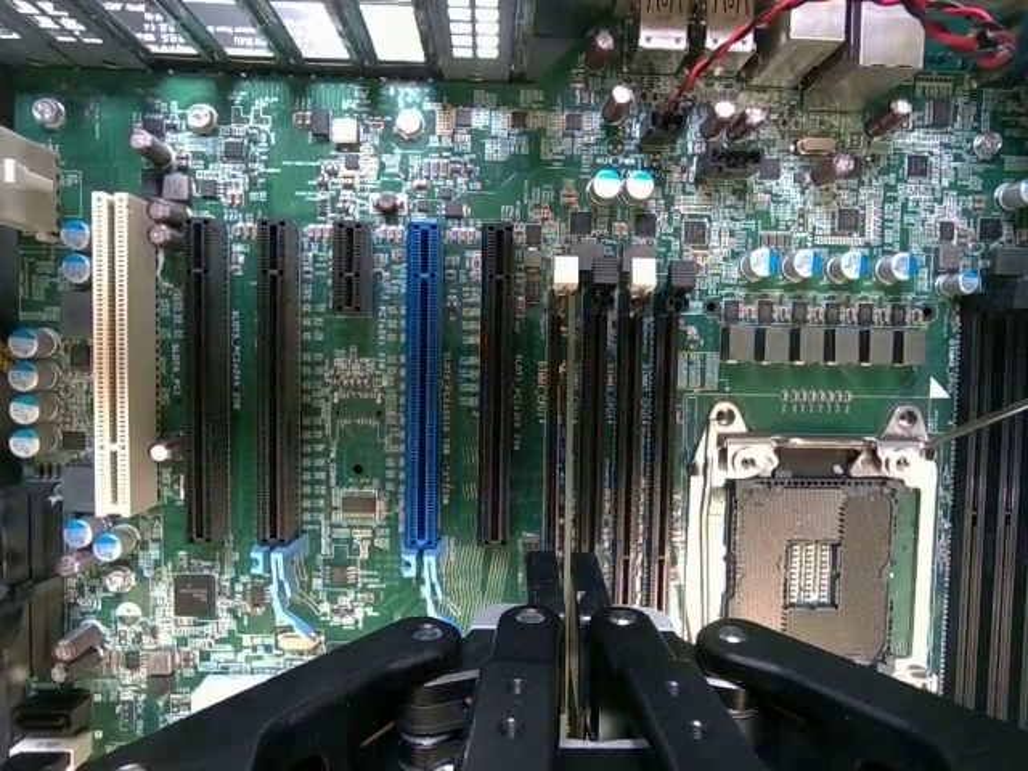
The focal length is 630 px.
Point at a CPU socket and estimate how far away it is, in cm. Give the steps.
Location: (811, 562)
Edges: (680, 540), (934, 547)
Size in the image = sqrt((934 - 680)^2 + (547 - 540)^2) = 254 px
True size ≈ 7.9 cm
Depth = focal length * true size / size in the image = 630 * 7.9 / 254 = 19.6 cm
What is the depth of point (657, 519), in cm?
18.5
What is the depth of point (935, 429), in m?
0.190
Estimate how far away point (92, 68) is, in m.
0.176
